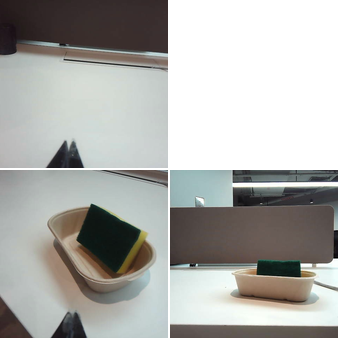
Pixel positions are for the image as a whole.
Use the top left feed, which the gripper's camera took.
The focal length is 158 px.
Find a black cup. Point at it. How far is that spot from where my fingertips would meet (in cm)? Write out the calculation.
Where the fingertips would meet: at (69, 148), depth ≈ 9.5 cm
Black cup: at (4, 38), depth ≈ 57.5 cm
Ahead = object depth − fingertip depth = 57.5 − 9.5 = 48.0 cm
Right of the fingertips ≈ -28.0 cm
Down from the fingertips ≈ -20.1 cm
Distance = √(ahead² + right² + down²) = √(48.0² + (-28.0)² + (-20.1)²) = 59.1 cm
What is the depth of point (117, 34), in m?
0.67
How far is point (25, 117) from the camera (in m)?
0.33
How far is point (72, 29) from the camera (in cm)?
66.5
